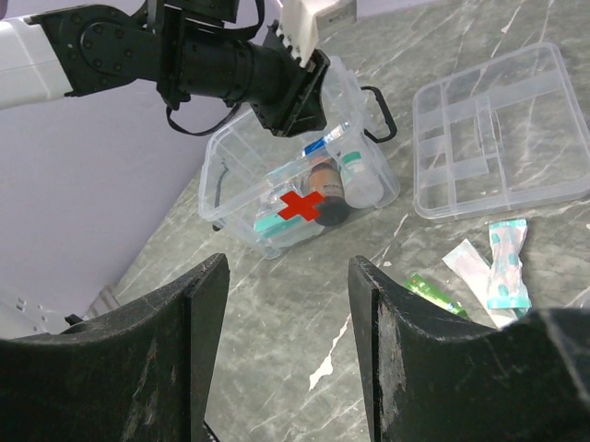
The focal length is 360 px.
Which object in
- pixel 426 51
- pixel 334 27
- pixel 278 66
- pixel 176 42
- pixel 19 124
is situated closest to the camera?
pixel 176 42

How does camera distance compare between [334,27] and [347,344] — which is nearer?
[334,27]

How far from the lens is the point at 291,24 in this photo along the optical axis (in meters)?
0.334

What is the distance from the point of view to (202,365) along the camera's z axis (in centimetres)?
11.4

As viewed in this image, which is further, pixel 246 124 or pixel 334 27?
pixel 246 124

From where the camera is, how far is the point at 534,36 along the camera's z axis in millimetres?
440

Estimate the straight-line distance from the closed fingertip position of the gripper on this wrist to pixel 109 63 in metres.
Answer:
0.225

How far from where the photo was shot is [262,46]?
0.347 metres

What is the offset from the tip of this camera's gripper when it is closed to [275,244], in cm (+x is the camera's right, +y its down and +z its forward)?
(-3.1, 1.7, 31.5)

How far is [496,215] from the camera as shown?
34.9 cm

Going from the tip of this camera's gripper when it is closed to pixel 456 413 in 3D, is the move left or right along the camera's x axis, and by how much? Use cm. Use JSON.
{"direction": "right", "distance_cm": 2.6}

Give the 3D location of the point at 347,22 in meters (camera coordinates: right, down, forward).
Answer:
(0.041, -0.176, 0.324)

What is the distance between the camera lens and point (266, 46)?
1.187 ft

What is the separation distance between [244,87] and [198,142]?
478 mm

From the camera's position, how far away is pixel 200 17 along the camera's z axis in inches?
11.29

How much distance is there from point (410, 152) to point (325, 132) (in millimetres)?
155

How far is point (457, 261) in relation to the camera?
1.119 ft

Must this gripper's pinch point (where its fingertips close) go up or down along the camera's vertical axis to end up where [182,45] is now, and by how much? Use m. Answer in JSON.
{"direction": "up", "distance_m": 0.156}

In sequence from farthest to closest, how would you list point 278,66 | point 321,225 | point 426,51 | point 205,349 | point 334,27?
point 426,51
point 321,225
point 278,66
point 334,27
point 205,349

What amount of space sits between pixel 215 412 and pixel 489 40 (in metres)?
0.585

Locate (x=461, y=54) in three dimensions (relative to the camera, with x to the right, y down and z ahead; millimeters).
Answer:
(220, -226, 495)

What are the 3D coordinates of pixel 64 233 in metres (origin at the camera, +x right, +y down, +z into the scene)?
(-0.431, 0.027, 0.654)

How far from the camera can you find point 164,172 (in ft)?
2.455

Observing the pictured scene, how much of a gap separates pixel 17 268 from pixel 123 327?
2.333 feet

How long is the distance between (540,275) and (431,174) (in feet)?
0.530

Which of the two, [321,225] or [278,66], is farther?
[321,225]

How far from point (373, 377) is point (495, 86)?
0.444 meters
